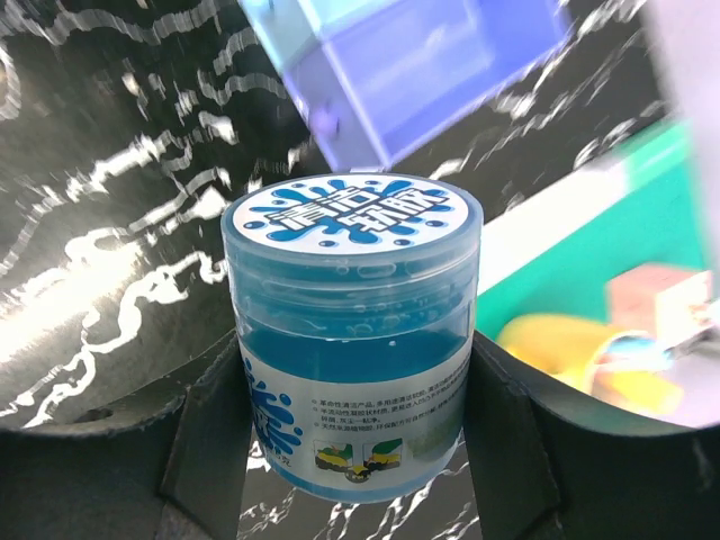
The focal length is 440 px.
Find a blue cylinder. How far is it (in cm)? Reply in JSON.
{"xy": [353, 267], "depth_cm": 8.2}
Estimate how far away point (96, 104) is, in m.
0.249
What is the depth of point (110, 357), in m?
0.270
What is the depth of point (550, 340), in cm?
34.1
